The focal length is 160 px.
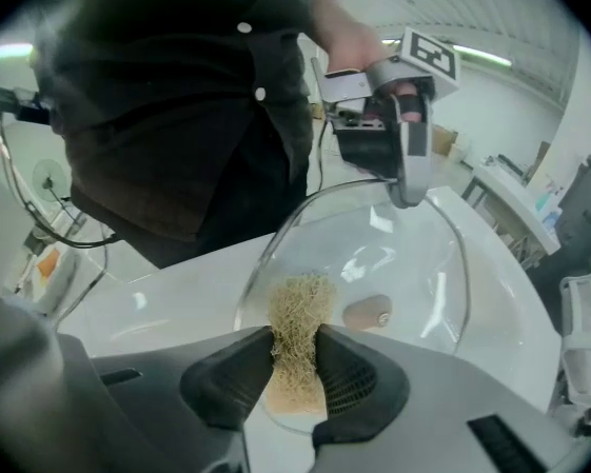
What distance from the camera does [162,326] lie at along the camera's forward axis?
0.12m

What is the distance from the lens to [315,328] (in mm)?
95

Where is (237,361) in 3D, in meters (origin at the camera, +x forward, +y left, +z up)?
(0.062, 0.028, -0.061)

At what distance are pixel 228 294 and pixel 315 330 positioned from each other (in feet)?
0.30

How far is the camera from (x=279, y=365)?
0.10 meters

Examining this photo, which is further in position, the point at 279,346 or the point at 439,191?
the point at 439,191

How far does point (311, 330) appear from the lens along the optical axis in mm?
95

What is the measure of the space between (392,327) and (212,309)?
238 millimetres

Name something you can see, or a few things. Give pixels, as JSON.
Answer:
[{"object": "lid", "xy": [426, 263]}]

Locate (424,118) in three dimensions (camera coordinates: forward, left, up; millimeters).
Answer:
(107, -119, 113)

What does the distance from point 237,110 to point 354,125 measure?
0.13 metres

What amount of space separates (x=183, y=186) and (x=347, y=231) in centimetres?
17.3

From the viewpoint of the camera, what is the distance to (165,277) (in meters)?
0.13

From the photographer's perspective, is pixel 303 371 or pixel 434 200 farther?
pixel 434 200

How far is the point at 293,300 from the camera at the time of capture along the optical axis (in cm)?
9.9

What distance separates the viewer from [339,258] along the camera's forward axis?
175 mm

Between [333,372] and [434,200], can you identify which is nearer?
[333,372]

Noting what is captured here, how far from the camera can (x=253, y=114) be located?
137mm
